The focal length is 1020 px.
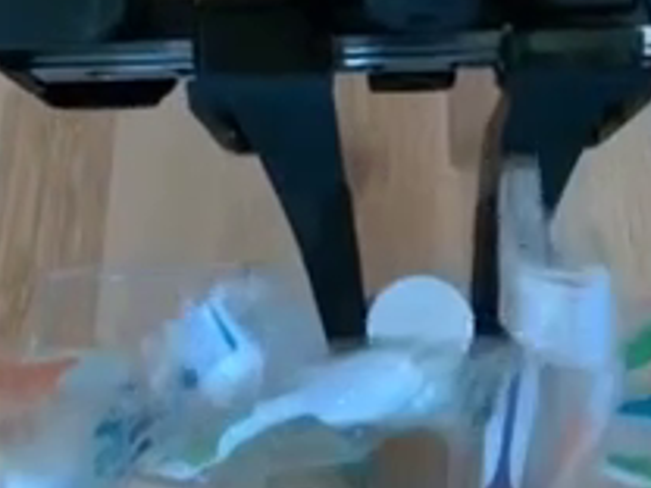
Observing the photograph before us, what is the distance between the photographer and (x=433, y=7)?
19.8cm

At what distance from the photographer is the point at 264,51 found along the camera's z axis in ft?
0.659

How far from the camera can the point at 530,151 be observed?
0.678 feet

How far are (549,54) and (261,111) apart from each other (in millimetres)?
56

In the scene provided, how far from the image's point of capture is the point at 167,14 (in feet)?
0.722

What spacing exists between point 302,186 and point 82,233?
19.6 centimetres

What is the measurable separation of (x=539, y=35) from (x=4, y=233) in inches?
9.83

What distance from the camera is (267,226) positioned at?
1.256 ft

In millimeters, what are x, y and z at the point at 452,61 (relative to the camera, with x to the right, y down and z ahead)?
(26, -37, 213)

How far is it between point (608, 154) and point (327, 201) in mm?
211

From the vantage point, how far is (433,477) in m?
0.335

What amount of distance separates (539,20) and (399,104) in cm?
20.2

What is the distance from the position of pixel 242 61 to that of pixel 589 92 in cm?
6.7

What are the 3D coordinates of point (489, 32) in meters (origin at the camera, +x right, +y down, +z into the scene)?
(0.032, -0.041, 0.206)

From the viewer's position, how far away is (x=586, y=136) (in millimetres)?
205

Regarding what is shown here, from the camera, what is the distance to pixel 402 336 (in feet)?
0.664

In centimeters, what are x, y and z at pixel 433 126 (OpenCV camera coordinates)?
(4.2, -4.4, 40.0)

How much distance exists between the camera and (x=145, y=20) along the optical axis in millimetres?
216
